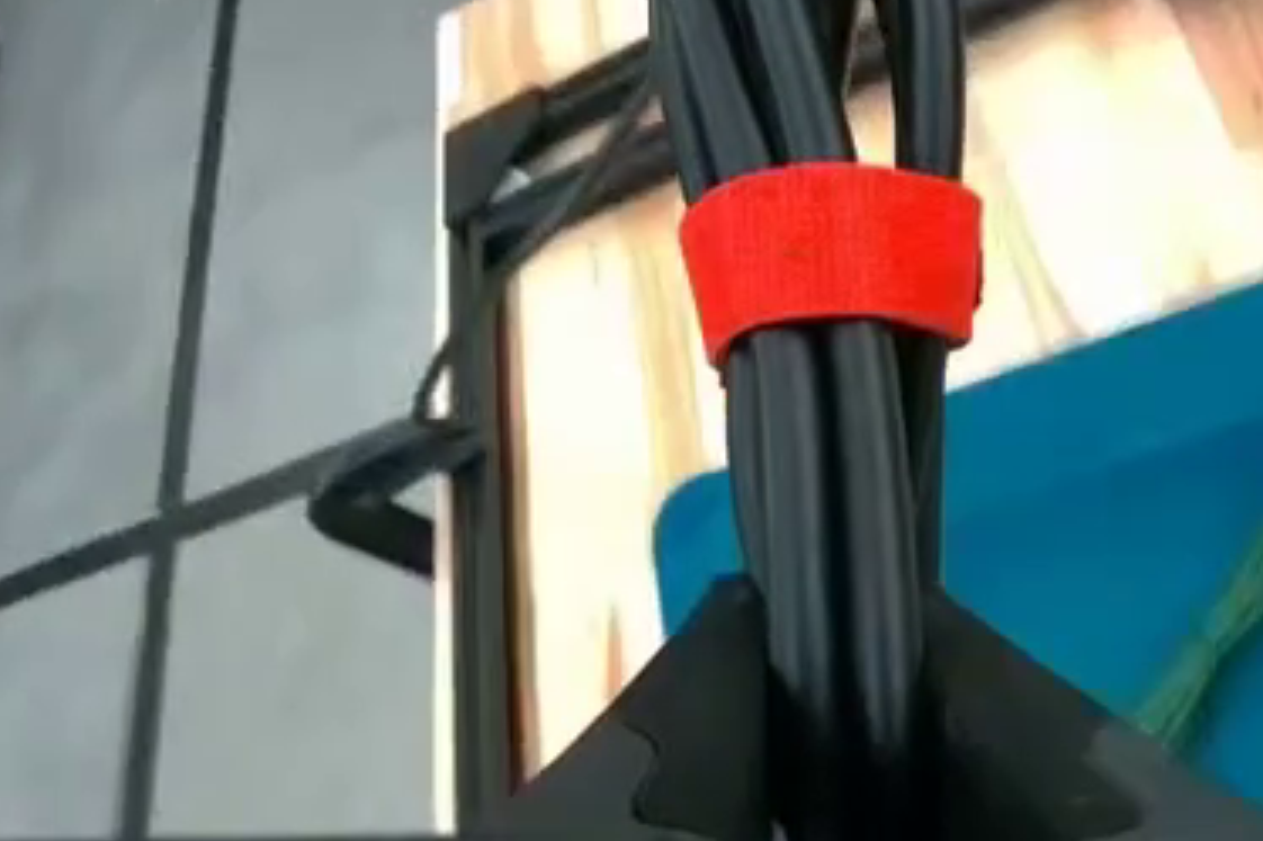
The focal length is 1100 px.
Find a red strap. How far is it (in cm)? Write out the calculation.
Pixel: (835, 255)
Opposite edges: (685, 270), (981, 246)
Size in pixels = sqrt((981 - 685)^2 + (270 - 246)^2) = 297 px
Real size: about 2.5 cm
Depth = focal length * real size / size in pixels = 1100 * 2.5 / 297 = 9.3 cm
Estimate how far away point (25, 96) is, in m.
2.939
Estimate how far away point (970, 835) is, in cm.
7.7
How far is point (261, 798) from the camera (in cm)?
162.0
